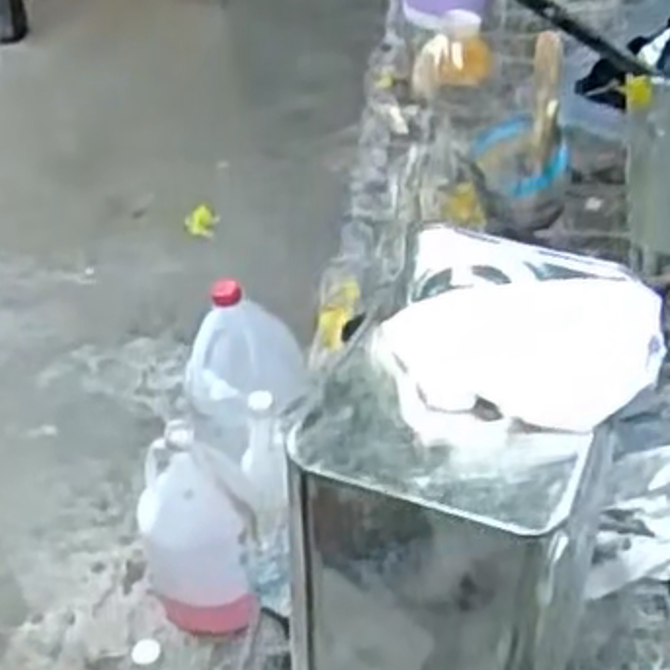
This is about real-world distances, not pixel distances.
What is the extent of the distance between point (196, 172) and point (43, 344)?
0.492 metres

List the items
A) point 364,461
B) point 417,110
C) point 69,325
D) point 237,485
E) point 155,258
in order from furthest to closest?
point 155,258 → point 69,325 → point 237,485 → point 417,110 → point 364,461

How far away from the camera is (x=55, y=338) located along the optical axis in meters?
2.094

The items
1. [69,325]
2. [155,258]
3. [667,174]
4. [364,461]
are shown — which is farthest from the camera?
[155,258]

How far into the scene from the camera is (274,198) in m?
2.336

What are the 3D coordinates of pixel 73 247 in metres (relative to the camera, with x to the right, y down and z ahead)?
(-0.497, -0.166, 2.406)

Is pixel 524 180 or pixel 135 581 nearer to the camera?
pixel 524 180

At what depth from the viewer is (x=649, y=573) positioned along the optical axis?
0.674m

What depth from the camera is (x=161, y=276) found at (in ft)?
7.281

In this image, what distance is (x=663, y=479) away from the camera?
2.316ft

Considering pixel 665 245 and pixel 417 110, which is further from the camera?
pixel 417 110

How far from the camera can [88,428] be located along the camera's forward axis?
74.63 inches

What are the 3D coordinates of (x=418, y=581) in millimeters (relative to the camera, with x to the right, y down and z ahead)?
(39, 113, 572)

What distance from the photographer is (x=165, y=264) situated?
7.544ft

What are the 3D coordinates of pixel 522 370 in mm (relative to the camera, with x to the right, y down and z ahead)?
(72, 13, 476)

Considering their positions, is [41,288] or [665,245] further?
[41,288]

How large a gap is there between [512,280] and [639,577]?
241mm

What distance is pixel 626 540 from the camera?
68.1 centimetres

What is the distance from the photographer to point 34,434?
1.903 metres

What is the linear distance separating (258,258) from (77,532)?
719mm

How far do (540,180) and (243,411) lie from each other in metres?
0.761

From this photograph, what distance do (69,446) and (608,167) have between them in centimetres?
108.6

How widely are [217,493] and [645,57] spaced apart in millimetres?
839
